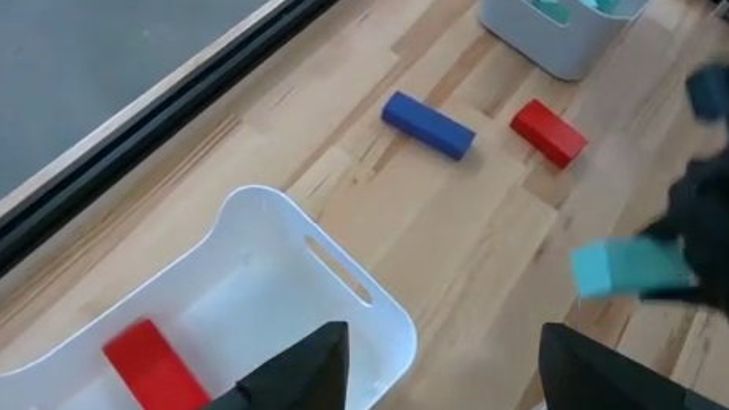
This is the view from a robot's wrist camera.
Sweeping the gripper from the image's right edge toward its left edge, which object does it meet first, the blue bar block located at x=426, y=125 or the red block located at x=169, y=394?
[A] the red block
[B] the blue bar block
B
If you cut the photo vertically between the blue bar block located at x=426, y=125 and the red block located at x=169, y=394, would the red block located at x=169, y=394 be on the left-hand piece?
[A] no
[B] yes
B
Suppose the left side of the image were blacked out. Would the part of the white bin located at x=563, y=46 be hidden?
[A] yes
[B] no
B
